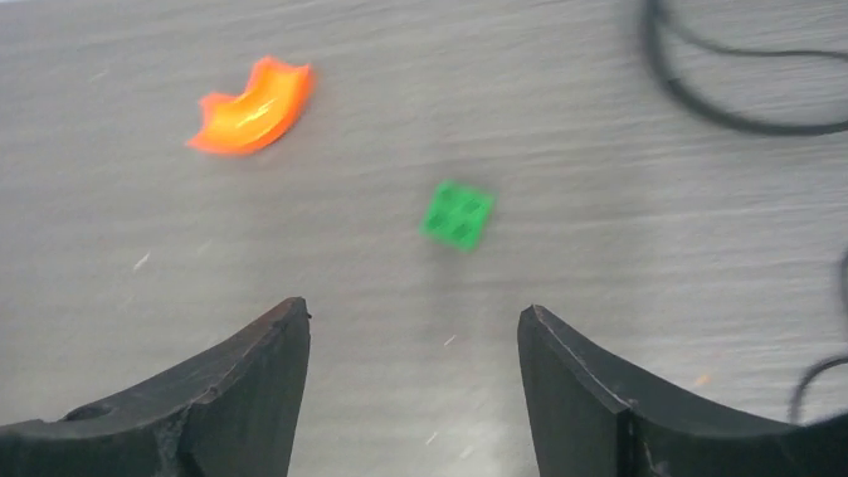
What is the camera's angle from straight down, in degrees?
Around 14 deg
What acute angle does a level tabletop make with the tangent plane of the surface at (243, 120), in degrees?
Around 8 deg
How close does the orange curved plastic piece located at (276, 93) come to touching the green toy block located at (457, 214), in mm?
Around 104 millimeters
